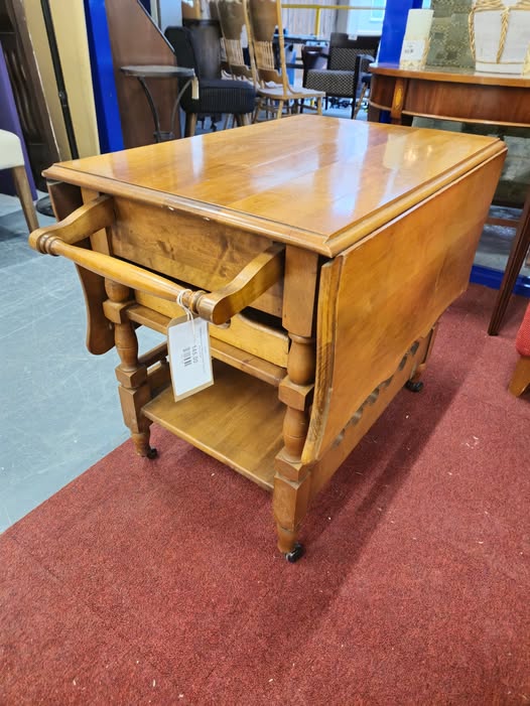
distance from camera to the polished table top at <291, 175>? 971mm.
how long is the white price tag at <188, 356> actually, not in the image 111mm.
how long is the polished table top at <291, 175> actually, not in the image 711mm.
